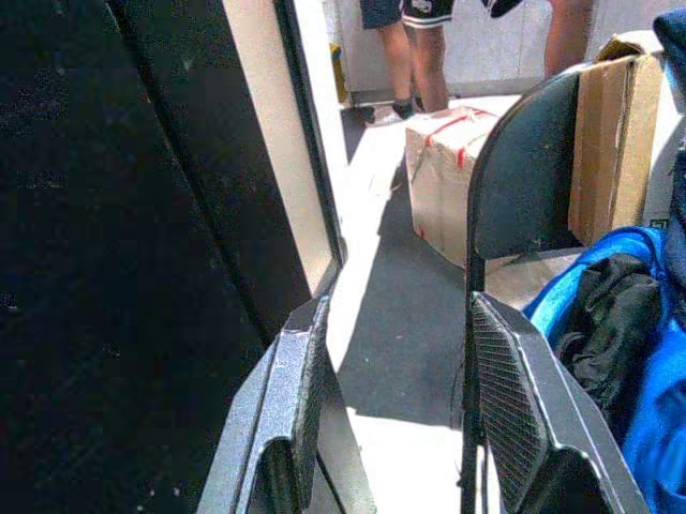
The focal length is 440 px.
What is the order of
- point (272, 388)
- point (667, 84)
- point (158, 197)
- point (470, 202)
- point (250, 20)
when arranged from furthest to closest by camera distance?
1. point (250, 20)
2. point (470, 202)
3. point (667, 84)
4. point (158, 197)
5. point (272, 388)

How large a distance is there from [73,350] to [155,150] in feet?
0.319

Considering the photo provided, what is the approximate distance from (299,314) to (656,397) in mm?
217

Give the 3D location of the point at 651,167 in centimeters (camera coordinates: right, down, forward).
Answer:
(21.3, -6.4, 30.6)

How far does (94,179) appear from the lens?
0.171m

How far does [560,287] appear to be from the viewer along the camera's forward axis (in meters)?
0.266

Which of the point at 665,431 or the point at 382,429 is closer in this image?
the point at 665,431

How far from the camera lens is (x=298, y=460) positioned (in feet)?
0.235

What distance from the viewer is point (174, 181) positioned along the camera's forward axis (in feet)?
0.722

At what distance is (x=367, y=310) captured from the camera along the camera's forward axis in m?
1.137

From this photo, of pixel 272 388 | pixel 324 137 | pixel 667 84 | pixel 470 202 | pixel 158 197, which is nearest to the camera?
pixel 272 388

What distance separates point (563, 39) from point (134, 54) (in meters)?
1.150

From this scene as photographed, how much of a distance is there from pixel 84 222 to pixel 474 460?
44.7cm

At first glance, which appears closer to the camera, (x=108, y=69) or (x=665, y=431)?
(x=108, y=69)

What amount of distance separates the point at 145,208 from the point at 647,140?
322 mm

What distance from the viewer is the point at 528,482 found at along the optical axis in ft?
0.233

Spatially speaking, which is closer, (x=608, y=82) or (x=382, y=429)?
(x=608, y=82)

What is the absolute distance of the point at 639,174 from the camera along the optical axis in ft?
1.015

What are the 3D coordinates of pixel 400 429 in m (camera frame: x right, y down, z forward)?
(0.110, 0.354, 0.901)

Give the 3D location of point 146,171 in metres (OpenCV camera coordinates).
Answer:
(-0.092, -0.039, 0.200)

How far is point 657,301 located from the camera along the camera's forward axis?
0.785ft

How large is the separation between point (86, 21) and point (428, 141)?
0.954m

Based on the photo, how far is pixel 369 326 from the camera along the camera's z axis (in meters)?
1.097
